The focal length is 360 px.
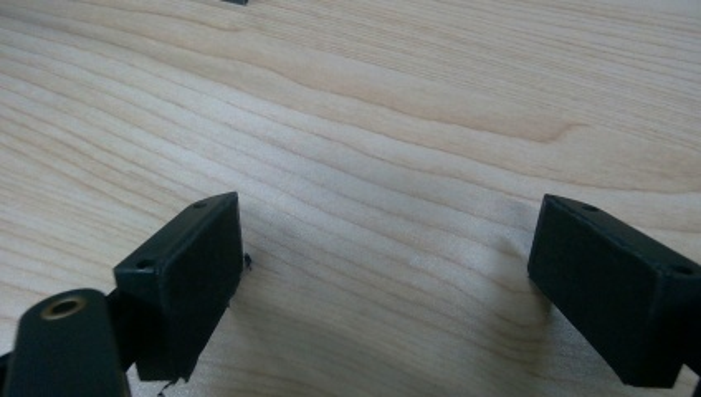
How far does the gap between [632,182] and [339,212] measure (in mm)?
95

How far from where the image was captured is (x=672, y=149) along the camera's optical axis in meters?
0.121

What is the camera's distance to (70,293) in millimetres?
61

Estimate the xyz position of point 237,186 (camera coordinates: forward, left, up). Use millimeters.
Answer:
(115, 36, 4)

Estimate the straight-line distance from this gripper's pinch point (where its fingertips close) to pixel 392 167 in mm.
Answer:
18

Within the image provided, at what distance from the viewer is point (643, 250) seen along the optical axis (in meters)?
0.064

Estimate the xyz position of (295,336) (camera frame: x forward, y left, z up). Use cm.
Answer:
(9.5, 1.4, -3.7)

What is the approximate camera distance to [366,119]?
0.127 meters

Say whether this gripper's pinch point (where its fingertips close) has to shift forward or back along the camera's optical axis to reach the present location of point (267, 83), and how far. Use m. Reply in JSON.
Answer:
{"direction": "forward", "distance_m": 0.023}

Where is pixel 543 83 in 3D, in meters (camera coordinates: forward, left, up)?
(0.135, -0.073, 0.043)

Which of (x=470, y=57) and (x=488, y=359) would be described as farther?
(x=470, y=57)

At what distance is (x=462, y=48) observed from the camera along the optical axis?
0.471 feet

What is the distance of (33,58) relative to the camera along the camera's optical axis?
14.2 centimetres

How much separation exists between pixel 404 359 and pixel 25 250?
0.374ft

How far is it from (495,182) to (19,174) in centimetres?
15.6

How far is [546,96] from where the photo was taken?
0.132m

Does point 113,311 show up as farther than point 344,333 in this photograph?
No

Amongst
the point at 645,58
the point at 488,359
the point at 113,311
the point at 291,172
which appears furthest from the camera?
the point at 645,58

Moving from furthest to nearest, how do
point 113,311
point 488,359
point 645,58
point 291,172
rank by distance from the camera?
point 645,58
point 291,172
point 488,359
point 113,311

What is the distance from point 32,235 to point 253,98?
0.266 ft

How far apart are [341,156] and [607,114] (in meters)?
0.097

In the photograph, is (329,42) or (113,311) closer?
(113,311)

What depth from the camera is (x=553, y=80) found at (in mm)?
136

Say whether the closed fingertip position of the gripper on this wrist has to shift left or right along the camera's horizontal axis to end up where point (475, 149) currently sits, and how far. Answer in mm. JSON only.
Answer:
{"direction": "right", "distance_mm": 34}

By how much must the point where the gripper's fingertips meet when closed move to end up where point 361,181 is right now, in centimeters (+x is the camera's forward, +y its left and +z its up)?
(0.4, 0.5, 1.2)

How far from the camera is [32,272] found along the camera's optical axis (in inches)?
4.04

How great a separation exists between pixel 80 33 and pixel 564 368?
20.9 centimetres
